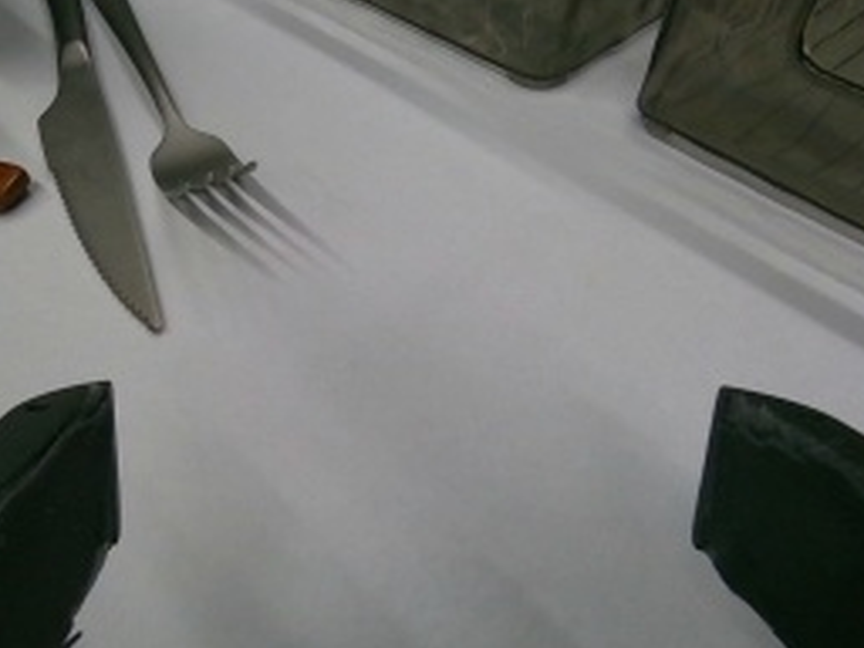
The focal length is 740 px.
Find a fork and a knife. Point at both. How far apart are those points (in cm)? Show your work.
Fork: pixel (197, 167), depth ≈ 20.2 cm
Knife: pixel (79, 129), depth ≈ 21.6 cm
Offset across the image ≈ 4.0 cm
Depth offset = 21.6 − 20.2 = 1.4 cm
Straight-line distance = √(offset across the image² + depth offset²) = √(4.0² + 1.4²) = 4.2 cm
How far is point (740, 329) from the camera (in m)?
0.161
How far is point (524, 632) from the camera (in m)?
0.124
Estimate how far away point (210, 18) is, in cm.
25.9
